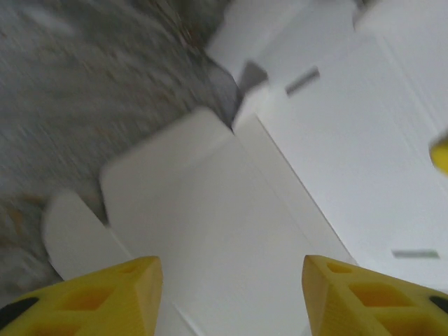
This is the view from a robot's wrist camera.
I'd like the distance from the camera to the white cardboard at (x=231, y=211). In millimeters, please. 248 millimeters
please estimate depth for the point at (x=217, y=34)
In millimeters, please. 274 millimeters
Give me the range from the camera to the point at (x=70, y=199). In millimeters, please. 185 millimeters
How much distance separates the camera from the point at (x=433, y=272)? In millimeters, please. 258 millimeters
How far is the point at (x=220, y=256) from where the picture was taken? In millimeters, please. 231 millimeters
Distance of the point at (x=199, y=135) from the lens? In millimeters, please. 251 millimeters
